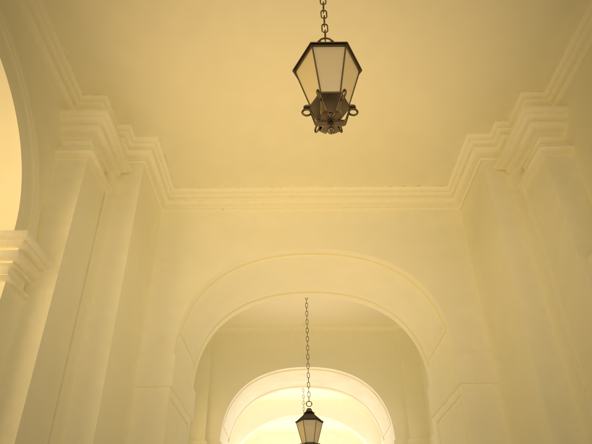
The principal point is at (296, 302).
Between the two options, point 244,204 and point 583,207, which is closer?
point 583,207

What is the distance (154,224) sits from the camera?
719 cm

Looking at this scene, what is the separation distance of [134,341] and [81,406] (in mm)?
1274

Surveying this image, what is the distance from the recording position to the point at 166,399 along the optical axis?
20.2ft

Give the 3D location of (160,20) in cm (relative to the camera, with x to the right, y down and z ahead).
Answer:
(-142, -295, 529)

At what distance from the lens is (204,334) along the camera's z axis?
7.79m

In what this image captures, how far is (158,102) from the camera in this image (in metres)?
6.19

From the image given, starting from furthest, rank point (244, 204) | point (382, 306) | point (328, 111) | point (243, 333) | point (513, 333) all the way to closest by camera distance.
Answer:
point (243, 333) → point (382, 306) → point (244, 204) → point (513, 333) → point (328, 111)

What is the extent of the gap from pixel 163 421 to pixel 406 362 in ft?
21.3

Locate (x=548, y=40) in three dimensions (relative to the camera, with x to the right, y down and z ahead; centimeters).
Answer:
(276, -287, 554)

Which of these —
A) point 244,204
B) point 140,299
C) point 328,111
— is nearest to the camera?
point 328,111

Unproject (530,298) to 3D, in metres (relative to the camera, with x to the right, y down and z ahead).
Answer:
(2.63, -0.05, 5.69)

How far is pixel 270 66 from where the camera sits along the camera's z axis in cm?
578

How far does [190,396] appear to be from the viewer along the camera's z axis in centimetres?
731

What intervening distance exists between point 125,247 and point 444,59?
4.27 meters

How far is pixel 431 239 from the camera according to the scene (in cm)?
732

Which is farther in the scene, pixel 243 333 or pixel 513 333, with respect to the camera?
pixel 243 333

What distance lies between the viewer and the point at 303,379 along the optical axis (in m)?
11.9

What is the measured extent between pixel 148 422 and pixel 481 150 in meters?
5.46

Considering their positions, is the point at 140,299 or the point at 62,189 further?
the point at 140,299

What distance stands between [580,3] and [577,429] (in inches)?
170

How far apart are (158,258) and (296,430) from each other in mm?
13642

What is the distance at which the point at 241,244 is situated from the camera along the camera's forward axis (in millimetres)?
7284
